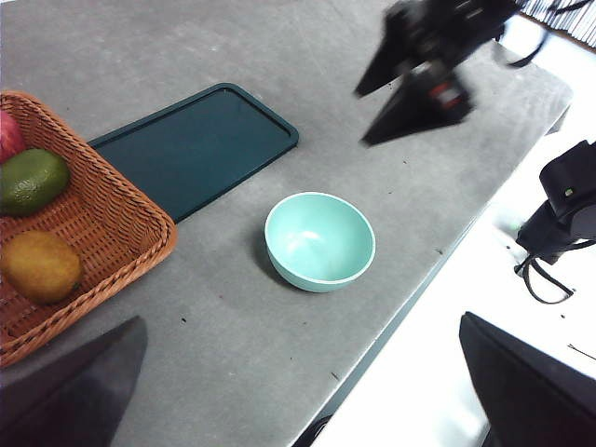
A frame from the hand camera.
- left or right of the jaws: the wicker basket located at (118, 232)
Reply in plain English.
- From what I can see, left.
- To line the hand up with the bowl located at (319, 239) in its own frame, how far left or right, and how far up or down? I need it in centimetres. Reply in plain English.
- The alignment correction needed for the bowl located at (319, 239) in the gripper's own frame is 1.7 cm to the right and 12.2 cm down.
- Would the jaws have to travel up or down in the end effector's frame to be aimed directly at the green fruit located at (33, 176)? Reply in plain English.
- In the gripper's own frame, the vertical direction toward the green fruit located at (33, 176) is down.
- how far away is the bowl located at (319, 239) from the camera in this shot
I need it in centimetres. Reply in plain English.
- Roughly 50.1 cm from the viewpoint.
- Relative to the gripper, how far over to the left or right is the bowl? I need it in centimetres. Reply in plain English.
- It's 1.7 cm to the right.
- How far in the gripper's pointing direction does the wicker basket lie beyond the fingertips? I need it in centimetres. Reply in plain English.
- 31.0 cm forward.
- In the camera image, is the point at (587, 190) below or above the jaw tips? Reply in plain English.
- The point at (587, 190) appears above the jaw tips in the camera image.
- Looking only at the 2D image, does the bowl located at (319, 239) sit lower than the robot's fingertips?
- No.
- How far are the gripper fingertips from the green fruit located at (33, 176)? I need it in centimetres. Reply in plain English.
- Estimated at 40.8 cm.
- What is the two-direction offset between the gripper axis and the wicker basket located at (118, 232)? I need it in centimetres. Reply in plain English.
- Shift 19.7 cm to the left and 9.3 cm down.
